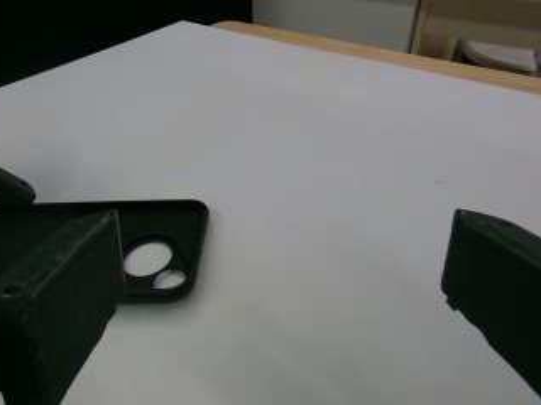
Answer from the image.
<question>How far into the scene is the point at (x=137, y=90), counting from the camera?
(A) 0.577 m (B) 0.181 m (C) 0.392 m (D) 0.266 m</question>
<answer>C</answer>
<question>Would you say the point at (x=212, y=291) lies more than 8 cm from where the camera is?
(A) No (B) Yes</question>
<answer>B</answer>
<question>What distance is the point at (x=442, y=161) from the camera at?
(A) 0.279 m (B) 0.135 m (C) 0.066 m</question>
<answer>A</answer>
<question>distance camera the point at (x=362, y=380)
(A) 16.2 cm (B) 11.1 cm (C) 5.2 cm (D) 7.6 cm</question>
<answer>A</answer>
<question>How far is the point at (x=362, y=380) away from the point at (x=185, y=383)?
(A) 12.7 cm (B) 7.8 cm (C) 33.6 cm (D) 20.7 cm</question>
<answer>B</answer>
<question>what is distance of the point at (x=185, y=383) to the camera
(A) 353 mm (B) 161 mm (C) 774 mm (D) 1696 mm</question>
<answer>B</answer>
